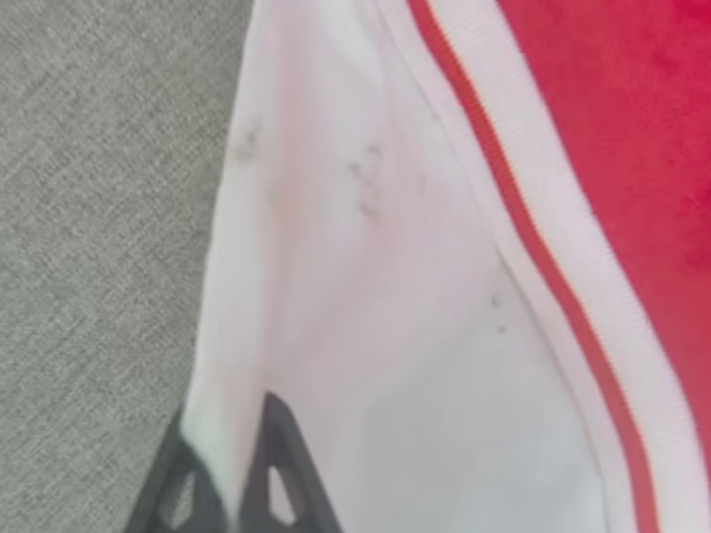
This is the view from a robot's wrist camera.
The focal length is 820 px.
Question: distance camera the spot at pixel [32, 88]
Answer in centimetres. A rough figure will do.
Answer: It's about 18 centimetres away.

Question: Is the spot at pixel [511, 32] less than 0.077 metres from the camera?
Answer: No

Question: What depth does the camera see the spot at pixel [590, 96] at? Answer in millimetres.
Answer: Roughly 169 millimetres from the viewpoint.

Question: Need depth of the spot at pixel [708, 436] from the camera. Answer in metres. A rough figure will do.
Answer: 0.16 metres, roughly.

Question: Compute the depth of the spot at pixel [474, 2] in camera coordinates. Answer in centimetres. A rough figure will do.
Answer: Roughly 17 centimetres.

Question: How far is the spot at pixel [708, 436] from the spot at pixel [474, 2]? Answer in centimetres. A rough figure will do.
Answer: 9 centimetres or so.

